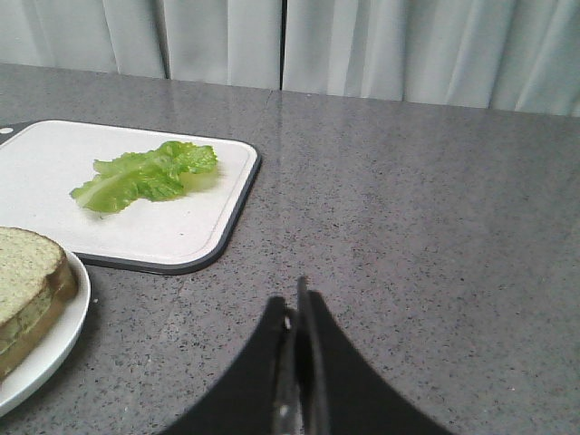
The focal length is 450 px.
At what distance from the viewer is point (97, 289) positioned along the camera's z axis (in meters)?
0.36

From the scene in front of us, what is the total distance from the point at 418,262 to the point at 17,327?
1.042 feet

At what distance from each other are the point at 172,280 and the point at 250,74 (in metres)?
0.46

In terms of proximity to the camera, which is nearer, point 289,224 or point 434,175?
point 289,224

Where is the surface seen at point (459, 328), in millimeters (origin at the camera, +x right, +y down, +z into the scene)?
(133, 94, 348)

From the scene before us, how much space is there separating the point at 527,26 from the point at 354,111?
0.27 metres

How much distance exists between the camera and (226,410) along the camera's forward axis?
2.63 inches

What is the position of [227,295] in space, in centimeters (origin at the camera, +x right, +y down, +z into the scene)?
(-4.9, 7.3, 36.5)

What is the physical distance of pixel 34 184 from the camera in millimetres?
478

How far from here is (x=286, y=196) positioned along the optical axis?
1.603 ft

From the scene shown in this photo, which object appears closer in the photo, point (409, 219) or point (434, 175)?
point (409, 219)

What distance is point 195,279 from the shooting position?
1.244ft

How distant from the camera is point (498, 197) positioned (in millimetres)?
505

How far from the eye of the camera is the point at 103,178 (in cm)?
45.3

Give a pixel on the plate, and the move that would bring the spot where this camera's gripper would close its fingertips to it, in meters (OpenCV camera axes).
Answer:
(54, 340), offset (-0.166, 0.061, 0.199)

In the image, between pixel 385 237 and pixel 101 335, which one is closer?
pixel 101 335

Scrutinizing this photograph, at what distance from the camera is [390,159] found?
568 mm

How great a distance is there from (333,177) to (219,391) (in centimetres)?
46.1
